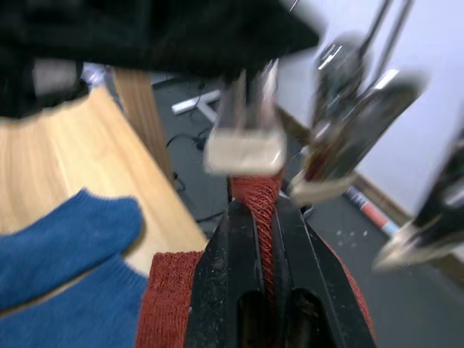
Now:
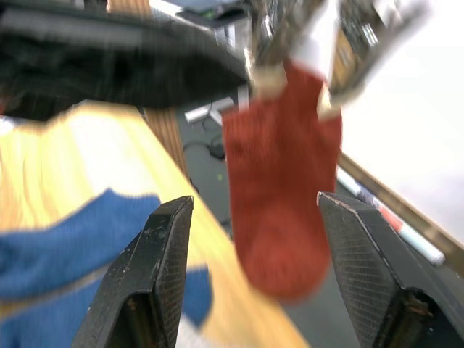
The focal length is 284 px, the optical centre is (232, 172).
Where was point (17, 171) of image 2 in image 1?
out of view
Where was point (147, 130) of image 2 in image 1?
[127, 127]
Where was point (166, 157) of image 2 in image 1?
[146, 156]
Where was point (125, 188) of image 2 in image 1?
[101, 190]
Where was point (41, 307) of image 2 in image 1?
[3, 324]
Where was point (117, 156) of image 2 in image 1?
[93, 154]
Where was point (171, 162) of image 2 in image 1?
[151, 162]
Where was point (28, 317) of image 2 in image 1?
out of view
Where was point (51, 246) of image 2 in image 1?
[17, 254]
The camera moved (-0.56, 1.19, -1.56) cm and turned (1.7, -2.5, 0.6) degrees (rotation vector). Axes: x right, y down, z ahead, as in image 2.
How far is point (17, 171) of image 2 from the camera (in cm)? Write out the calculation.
In image 1: out of view, so can't triangulate
Depth by eye ≈ 41.3 cm
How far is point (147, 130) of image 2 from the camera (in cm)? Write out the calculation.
In image 1: (127, 127)
Lens distortion: small
Without the rotation = (127, 127) rotated by (-1.7, 2.5, -0.6) degrees = (141, 137)
Shift in y = 137 − 130 = 7 px, too small to triangulate
Depth by eye ≈ 44.5 cm
